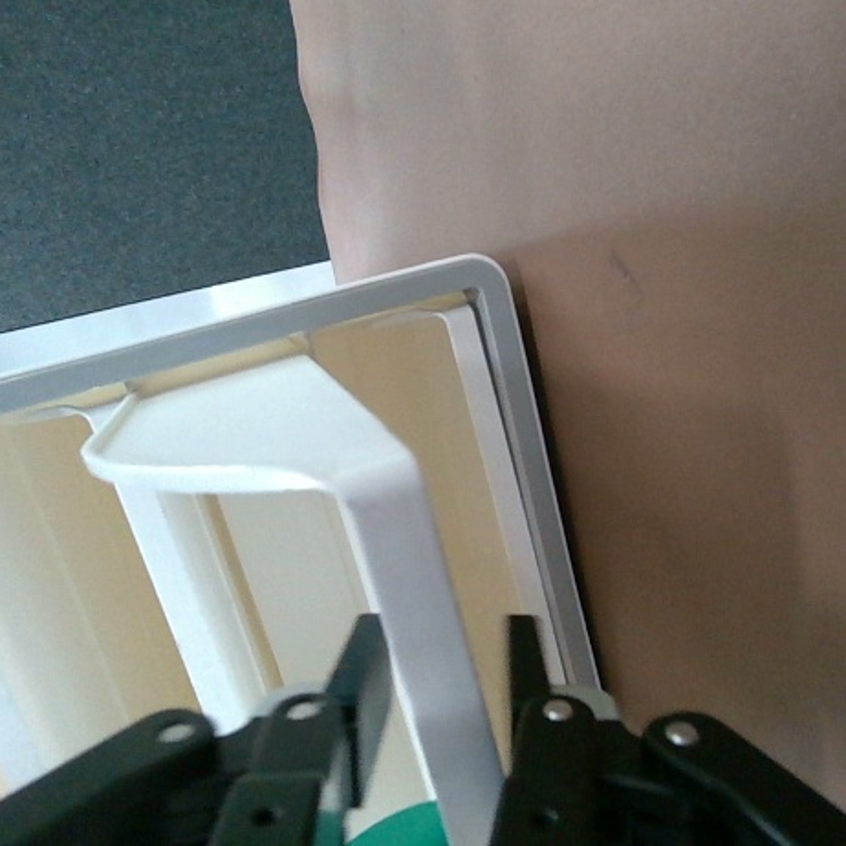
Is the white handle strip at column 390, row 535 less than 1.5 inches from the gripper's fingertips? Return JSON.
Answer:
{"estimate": false}
